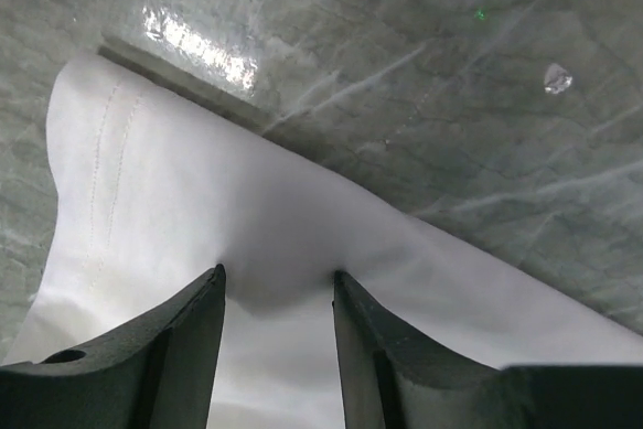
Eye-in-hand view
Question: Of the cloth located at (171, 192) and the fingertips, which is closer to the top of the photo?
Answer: the cloth located at (171, 192)

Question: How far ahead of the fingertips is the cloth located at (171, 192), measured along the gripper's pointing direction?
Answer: 0.7 inches

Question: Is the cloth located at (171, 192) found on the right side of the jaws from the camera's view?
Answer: no

